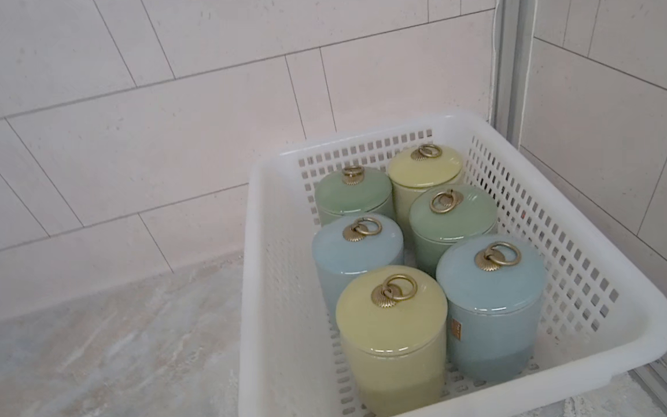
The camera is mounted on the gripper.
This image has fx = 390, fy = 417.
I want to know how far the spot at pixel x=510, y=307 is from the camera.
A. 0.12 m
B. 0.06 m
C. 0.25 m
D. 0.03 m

C

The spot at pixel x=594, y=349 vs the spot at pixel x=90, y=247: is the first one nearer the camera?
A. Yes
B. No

A

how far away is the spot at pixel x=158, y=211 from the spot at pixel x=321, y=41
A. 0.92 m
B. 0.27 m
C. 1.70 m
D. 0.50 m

B

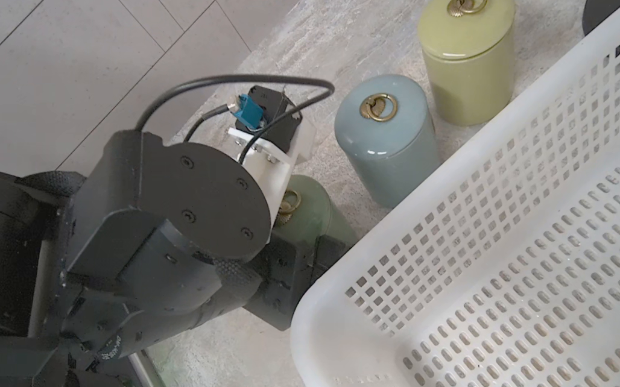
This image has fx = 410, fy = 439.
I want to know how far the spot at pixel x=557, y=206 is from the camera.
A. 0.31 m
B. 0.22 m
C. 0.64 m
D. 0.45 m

A

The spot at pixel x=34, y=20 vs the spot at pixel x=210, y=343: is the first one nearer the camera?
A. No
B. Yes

A

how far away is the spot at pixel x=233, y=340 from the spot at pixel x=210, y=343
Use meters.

0.03 m

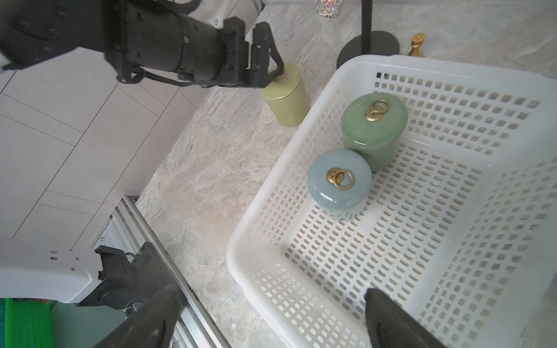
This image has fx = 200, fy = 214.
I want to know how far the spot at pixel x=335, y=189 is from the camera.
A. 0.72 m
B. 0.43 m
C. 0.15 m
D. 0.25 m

D

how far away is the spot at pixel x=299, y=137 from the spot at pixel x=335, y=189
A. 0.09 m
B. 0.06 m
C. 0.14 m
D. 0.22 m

A

